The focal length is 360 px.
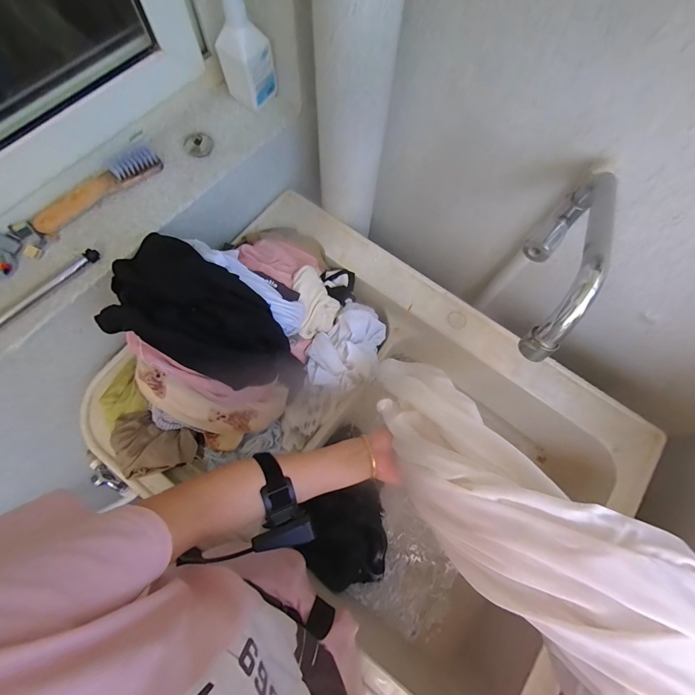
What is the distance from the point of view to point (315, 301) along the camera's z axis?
2.051 ft

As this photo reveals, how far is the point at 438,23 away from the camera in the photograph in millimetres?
462

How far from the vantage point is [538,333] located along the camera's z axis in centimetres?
27.1

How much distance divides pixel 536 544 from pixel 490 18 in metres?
0.57

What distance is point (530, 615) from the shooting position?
285mm

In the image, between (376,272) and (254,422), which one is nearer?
(254,422)

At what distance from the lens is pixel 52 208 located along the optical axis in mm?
521

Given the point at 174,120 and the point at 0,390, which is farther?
the point at 174,120

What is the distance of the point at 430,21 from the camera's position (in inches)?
18.35

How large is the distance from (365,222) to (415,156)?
170 millimetres

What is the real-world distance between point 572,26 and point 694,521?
691 mm

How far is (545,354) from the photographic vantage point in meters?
0.28

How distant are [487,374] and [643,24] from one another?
1.870 ft

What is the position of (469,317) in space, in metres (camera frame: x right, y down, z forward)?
(0.227, -0.055, 0.665)

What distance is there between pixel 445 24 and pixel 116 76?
0.45 meters

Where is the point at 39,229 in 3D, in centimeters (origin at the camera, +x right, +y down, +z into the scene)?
(-44.3, -17.0, 51.1)

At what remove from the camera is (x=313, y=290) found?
2.040ft

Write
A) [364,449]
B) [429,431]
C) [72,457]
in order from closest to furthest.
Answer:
[429,431] → [364,449] → [72,457]

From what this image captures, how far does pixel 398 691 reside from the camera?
1.580ft

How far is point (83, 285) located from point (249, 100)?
39.8 cm

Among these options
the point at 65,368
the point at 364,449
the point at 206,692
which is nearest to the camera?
the point at 206,692

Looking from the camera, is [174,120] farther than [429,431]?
Yes

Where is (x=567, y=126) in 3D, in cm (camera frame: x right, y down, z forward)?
(27.8, -28.0, 44.9)
